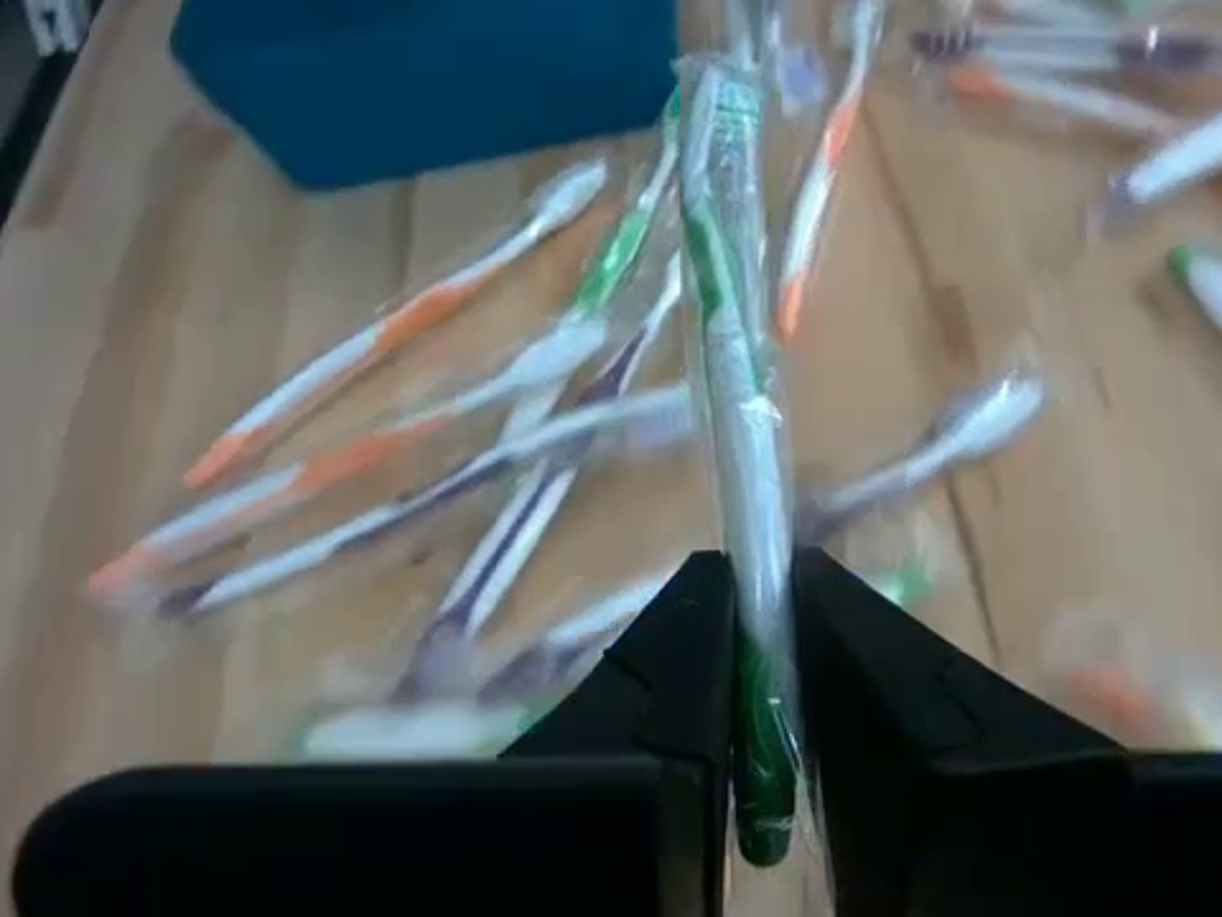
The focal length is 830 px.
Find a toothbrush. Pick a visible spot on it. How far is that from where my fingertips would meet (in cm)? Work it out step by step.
Where the fingertips would meet: pixel (774, 592), depth ≈ 10.9 cm
Toothbrush: pixel (561, 199), depth ≈ 31.6 cm
Forward = object depth - fingertip depth = 31.6 - 10.9 = 20.7 cm
Right of the fingertips ≈ -6.1 cm
Down from the fingertips ≈ -11.4 cm
Straight-line distance = √(forward² + right² + down²) = √(20.7² + (-6.1)² + (-11.4)²) = 24.4 cm
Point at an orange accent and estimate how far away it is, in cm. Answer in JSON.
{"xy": [793, 289], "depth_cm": 28.1}
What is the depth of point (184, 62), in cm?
28.8
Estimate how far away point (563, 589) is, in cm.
24.1
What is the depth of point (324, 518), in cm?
26.2
